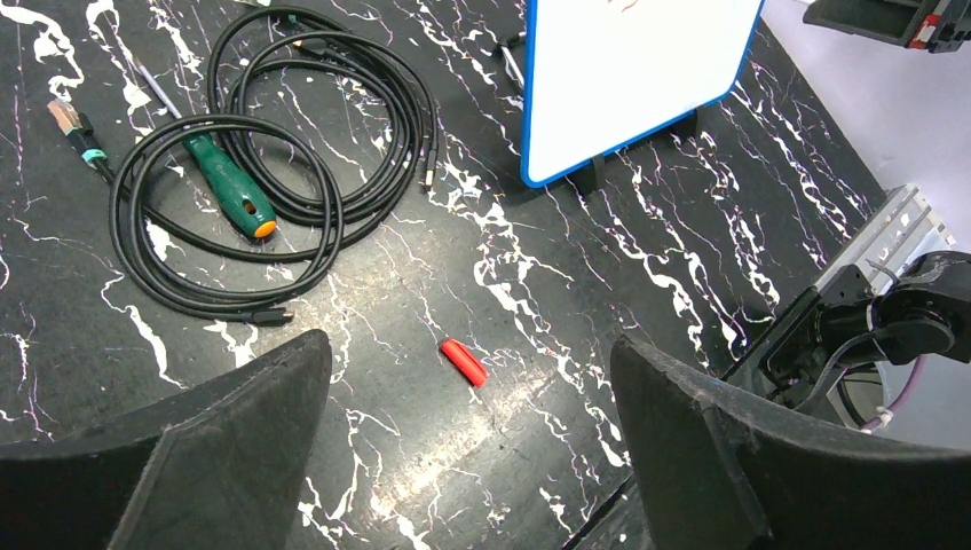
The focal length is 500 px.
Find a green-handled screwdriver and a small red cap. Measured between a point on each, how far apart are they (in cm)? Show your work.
Green-handled screwdriver: pixel (233, 187), depth ≈ 33.1 cm
Small red cap: pixel (464, 362), depth ≈ 37.1 cm
Offset in the image plane ≈ 19.8 cm
Depth offset = 37.1 - 33.1 = 4.0 cm
Straight-line distance = sqrt(offset in the image plane^2 + depth offset^2) = sqrt(19.8^2 + 4.0^2) = 20.2 cm
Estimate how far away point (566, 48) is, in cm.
34.5
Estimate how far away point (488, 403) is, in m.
0.378
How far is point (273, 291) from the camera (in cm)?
33.4
